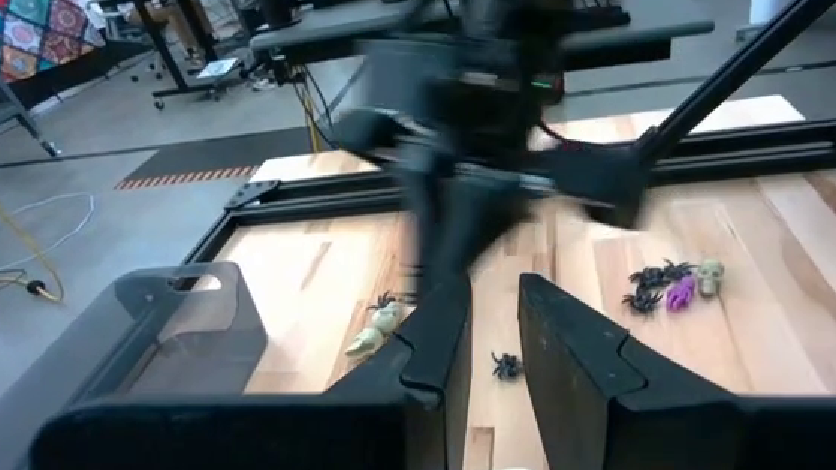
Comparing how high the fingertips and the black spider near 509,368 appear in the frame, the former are higher.
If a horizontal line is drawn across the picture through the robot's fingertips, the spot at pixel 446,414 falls below it.
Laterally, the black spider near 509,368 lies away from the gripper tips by 0.034 m right.
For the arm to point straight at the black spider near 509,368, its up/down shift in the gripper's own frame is 0.192 m down.
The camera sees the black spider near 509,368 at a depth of 0.380 m.
